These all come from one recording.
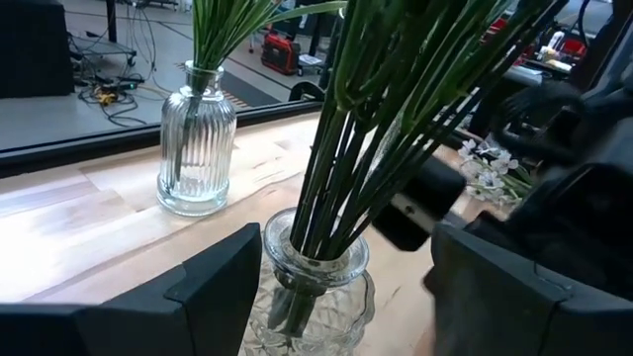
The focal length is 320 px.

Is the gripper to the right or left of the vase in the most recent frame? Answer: right
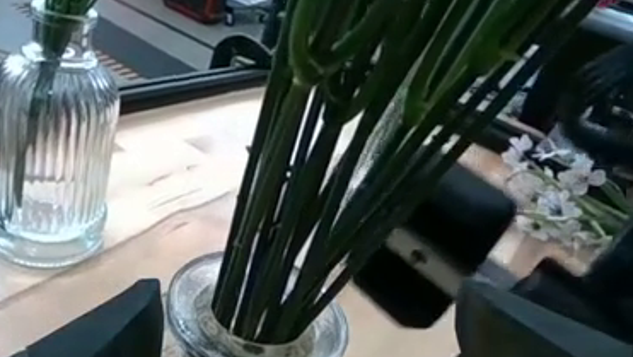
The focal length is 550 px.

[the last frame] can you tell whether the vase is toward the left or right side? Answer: left
